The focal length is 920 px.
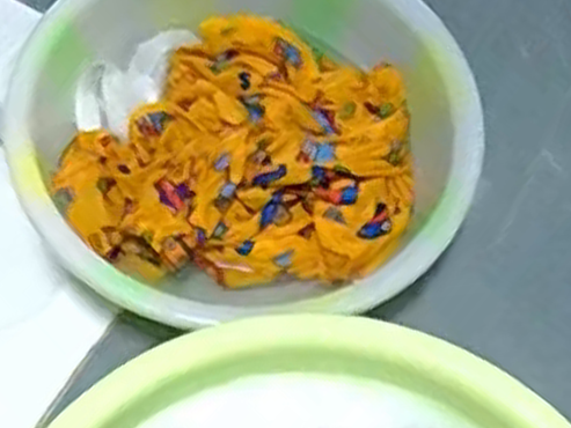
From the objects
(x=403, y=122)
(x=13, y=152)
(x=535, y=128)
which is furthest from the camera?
(x=535, y=128)

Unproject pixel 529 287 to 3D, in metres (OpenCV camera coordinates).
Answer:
(0.210, 0.063, 0.805)

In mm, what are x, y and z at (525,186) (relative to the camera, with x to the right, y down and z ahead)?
(218, -25, 855)

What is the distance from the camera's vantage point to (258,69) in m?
0.79

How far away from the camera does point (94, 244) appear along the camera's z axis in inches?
27.70

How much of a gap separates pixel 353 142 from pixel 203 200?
0.13 meters

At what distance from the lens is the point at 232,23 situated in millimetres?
791

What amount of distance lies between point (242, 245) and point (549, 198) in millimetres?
306

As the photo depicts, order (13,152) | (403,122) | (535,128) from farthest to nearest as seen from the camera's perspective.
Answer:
(535,128) > (403,122) > (13,152)

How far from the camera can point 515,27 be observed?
3.121ft

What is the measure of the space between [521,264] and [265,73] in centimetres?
27.7

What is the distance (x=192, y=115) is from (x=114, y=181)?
0.09m

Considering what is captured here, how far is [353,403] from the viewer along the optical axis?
1.972ft

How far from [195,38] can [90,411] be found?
0.39m

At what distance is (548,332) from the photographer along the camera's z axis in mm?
784

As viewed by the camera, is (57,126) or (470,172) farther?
(57,126)

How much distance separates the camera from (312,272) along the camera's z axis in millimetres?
736

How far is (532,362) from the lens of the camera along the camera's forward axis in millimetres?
764

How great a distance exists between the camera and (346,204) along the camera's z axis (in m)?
0.73

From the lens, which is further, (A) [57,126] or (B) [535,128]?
(B) [535,128]

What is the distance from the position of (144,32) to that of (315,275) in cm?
25.8

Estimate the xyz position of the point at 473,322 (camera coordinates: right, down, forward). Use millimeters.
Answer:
(156, 90, 777)

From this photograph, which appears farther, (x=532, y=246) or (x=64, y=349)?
(x=532, y=246)
